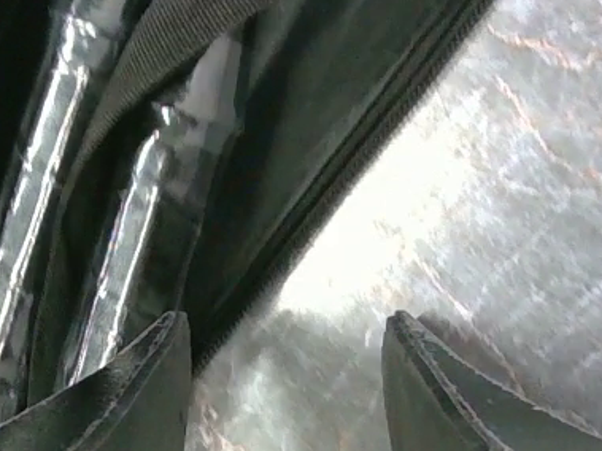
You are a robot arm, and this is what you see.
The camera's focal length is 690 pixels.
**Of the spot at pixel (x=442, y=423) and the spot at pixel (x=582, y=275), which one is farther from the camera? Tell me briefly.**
The spot at pixel (x=582, y=275), it's more distant.

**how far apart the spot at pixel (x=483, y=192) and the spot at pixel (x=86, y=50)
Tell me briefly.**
0.091 metres or so.

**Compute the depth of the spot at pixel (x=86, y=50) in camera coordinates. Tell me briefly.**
0.148 metres, roughly.

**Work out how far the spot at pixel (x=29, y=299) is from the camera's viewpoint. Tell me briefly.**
0.159 metres or so.

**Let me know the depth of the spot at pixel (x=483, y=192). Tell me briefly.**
The camera is 0.149 metres from the spot at pixel (x=483, y=192).

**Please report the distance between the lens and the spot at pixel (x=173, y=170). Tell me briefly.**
Roughly 0.158 metres.

